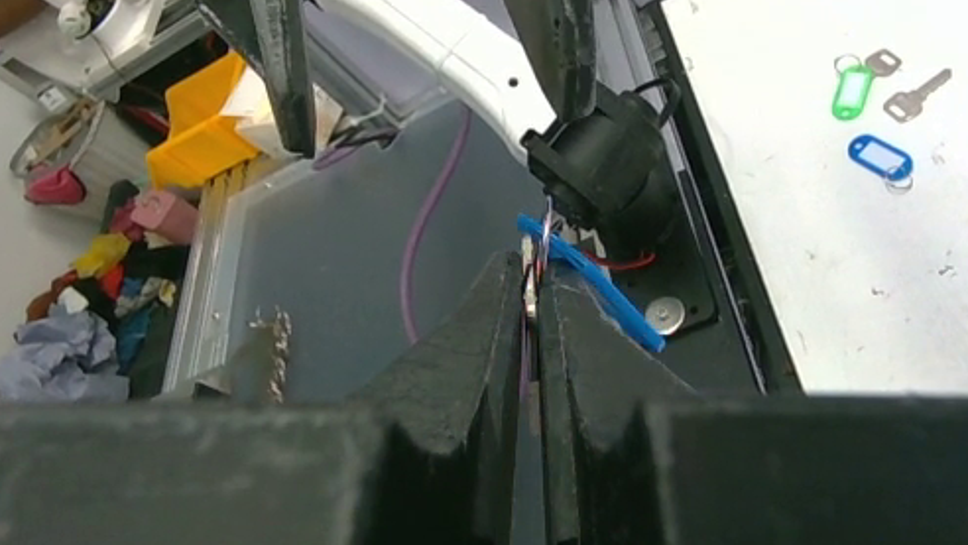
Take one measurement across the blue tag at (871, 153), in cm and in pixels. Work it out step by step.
Actual span ~ 4.7 cm
Endpoints: (850, 143), (910, 173)
Span in the image = sqrt((910 - 850)**2 + (173 - 143)**2) = 67 px
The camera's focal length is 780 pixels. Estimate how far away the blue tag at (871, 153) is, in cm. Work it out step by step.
Distance from the camera = focal length * actual span / span in the image = 780 * 4.7 / 67 = 54.7 cm
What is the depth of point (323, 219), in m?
0.829
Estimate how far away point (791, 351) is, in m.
0.505
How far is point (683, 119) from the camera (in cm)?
66.3
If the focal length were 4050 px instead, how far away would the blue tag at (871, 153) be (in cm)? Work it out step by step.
Distance from the camera = focal length * actual span / span in the image = 4050 * 4.7 / 67 = 284.1 cm
